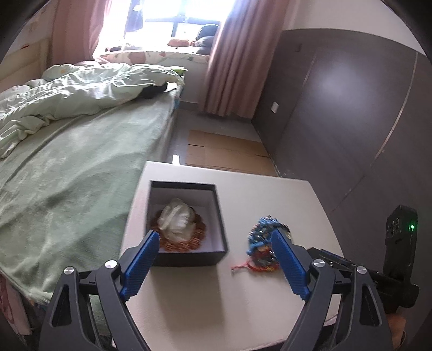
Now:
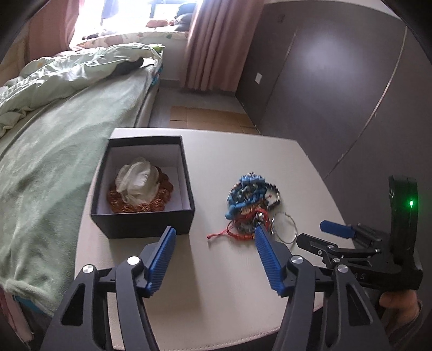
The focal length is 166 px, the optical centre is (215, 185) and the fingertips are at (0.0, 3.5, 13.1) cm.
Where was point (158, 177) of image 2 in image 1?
[193, 217]
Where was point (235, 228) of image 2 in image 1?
[253, 262]
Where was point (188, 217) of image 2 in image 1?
[221, 255]
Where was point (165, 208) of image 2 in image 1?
[201, 246]
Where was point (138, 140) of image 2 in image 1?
[178, 185]
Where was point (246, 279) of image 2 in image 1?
[260, 302]
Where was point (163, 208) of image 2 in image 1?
[200, 246]
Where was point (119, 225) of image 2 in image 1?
[164, 261]
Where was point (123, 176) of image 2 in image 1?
[166, 216]
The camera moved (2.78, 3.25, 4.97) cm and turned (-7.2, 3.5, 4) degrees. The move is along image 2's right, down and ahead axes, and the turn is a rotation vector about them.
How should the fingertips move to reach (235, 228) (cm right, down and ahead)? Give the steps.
Same point in image 1: (253, 262)
Lens distortion: too large to triangulate
Estimated depth ≈ 21.5 cm
Right of the camera ≈ 2.6 cm
Down from the camera ≈ 5.8 cm
Offset = (right, down, depth) − fingertips = (2.6, 5.8, 21.5) − (0.0, 3.5, 13.1) = (2.6, 2.3, 8.4) cm
Would closing now pinch that exact spot? no
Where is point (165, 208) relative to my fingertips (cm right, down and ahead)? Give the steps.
Same point in image 1: (201, 246)
Lens distortion: small
Corrected for the turn = (201, 246) rotated by (7.2, -3.5, -4) degrees = (195, 225)
Parallax in x = 195 − 165 = 30 px
Pixels from centre = 195 − 215 = -20 px
Depth = (focal length × move right − pixels from centre × move ahead) / parallax = (166 × 2.78 − (-20) × 4.97) / 30 = (461.48 − (-99.4)) / 30 = 560.88 / 30 = 18.7 cm
Right of the camera ≈ -5.9 cm
Down from the camera ≈ 2.8 cm
Offset = (right, down, depth) − fingertips = (-5.9, 2.8, 18.7) − (0.0, 3.5, 13.1) = (-5.9, -0.7, 5.6) cm
Would closing now pinch that exact spot? no
